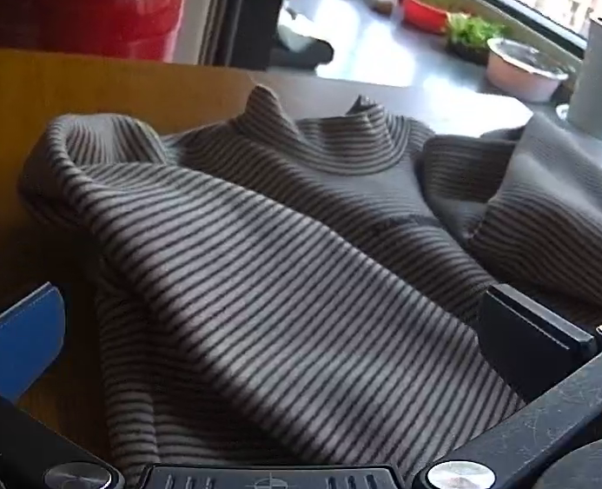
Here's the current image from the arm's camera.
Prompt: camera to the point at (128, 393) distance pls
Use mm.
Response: 197 millimeters, roughly.

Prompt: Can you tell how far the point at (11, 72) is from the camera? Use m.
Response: Roughly 0.37 meters.

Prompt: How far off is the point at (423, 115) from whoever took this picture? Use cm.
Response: Roughly 48 centimeters.

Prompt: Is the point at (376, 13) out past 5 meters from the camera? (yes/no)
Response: no

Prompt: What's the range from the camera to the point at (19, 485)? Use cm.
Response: About 7 centimeters from the camera.

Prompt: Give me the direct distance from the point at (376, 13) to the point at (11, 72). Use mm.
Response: 2636 millimeters or so.

